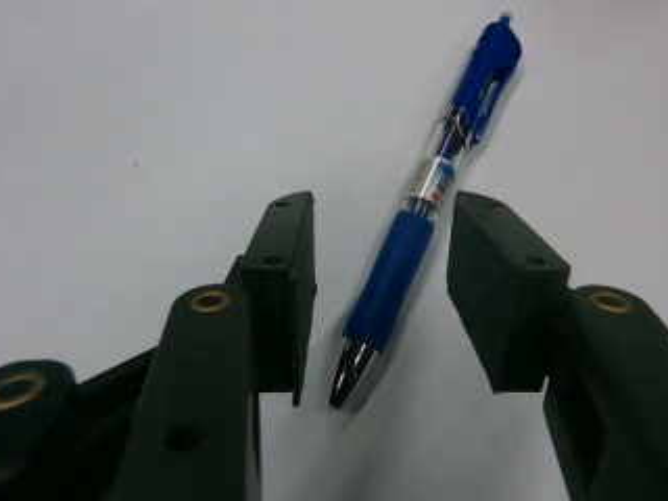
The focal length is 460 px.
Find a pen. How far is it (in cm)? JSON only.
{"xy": [495, 53], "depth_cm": 15.1}
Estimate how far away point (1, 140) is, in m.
0.16
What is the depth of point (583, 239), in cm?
13.0
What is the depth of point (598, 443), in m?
0.07
